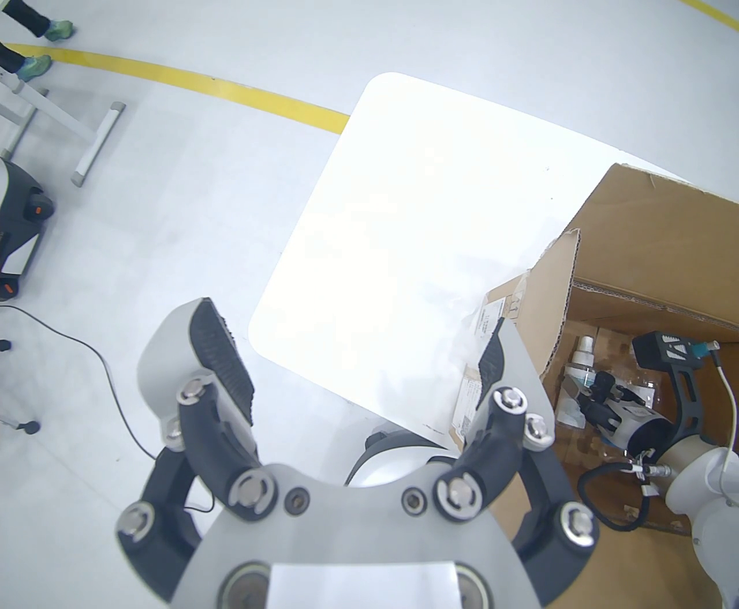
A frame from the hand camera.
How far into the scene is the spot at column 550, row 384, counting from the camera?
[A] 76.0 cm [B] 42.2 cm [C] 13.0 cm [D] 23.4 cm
[B]
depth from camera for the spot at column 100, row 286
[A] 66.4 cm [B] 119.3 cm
[B]
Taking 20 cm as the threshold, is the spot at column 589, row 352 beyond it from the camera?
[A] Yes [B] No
[A]
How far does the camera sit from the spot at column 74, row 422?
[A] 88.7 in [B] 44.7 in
[B]
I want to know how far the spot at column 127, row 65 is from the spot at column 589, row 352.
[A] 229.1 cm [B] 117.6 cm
[A]
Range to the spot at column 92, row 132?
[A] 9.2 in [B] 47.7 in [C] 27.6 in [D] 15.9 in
[B]
